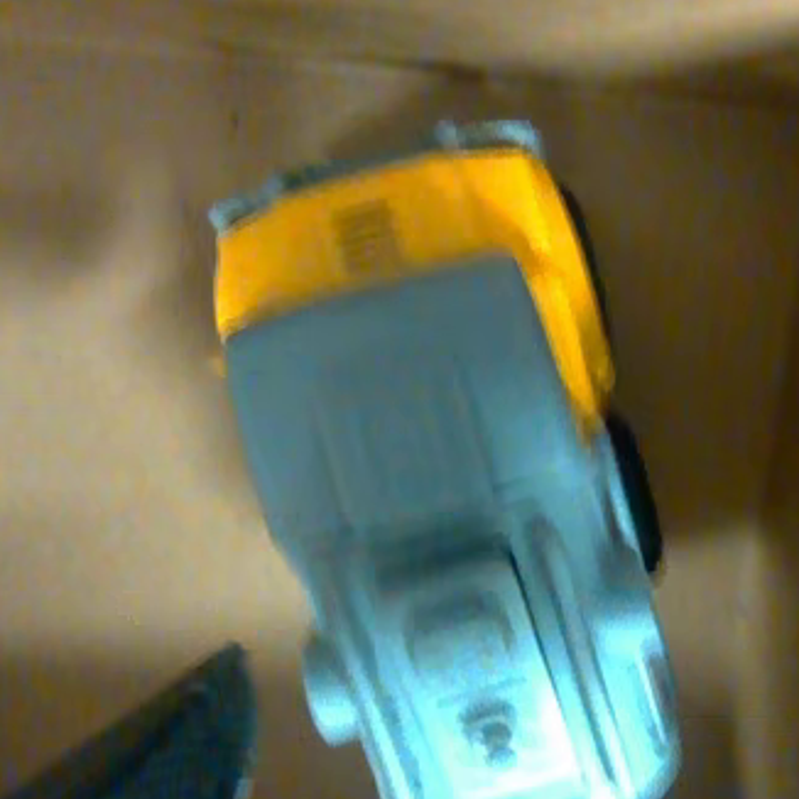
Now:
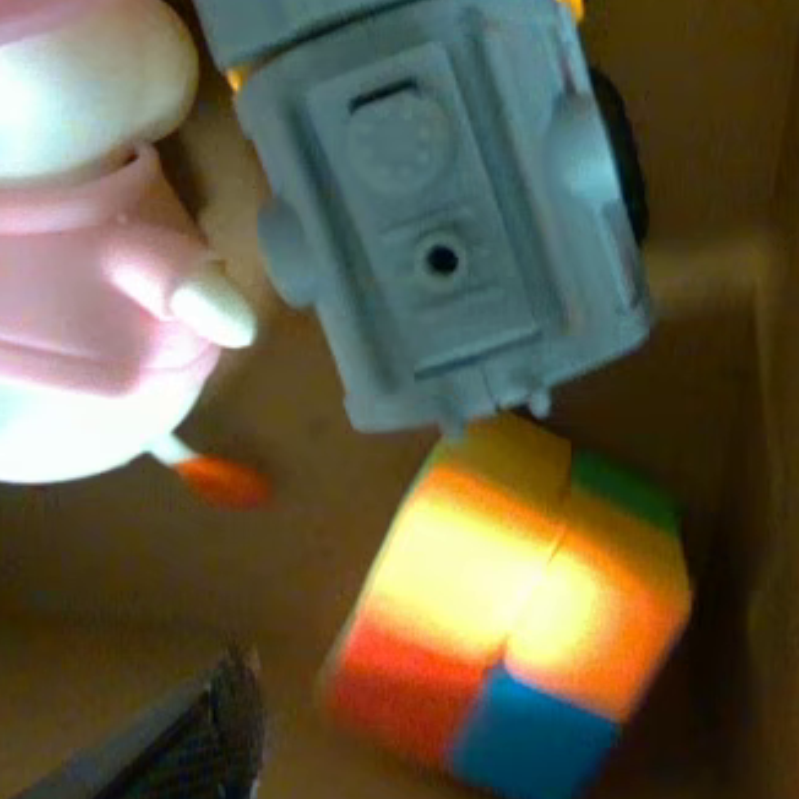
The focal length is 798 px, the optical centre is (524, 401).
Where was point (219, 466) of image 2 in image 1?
hidden
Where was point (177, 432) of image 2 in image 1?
hidden
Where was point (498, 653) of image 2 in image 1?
out of view
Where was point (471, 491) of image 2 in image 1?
out of view
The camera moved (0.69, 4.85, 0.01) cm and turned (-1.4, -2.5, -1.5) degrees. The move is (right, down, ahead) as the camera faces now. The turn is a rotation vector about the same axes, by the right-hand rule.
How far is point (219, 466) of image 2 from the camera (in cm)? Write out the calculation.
Same point in image 1: hidden, so can't triangulate
Estimated depth ≈ 18.0 cm
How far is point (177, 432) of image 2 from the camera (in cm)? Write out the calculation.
Same point in image 1: hidden, so can't triangulate
Estimated depth ≈ 18.0 cm
